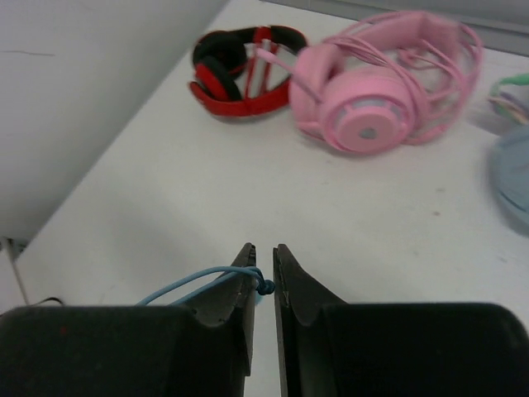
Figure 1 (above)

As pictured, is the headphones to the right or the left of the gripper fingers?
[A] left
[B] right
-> B
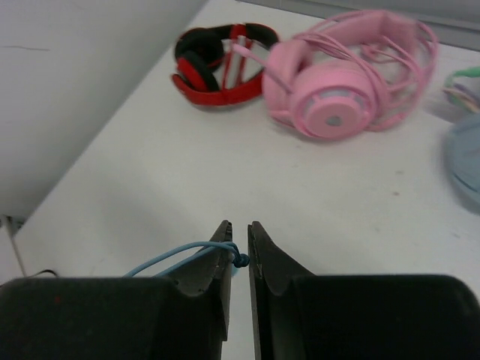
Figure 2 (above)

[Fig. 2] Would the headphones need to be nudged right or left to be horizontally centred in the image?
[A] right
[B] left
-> B
